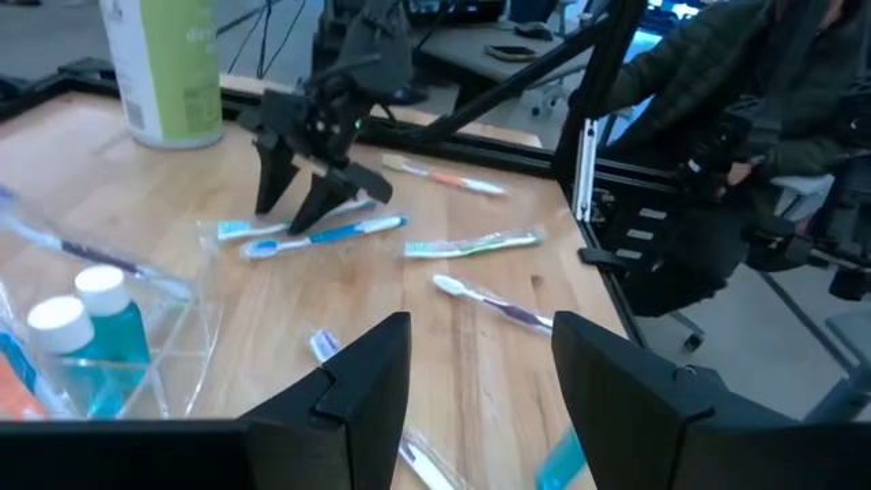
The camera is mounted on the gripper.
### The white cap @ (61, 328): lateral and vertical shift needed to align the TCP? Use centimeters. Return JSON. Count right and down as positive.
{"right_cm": -20.1, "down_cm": 5.8}

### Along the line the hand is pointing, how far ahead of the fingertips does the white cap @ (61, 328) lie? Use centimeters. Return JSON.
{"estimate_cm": 9.6}

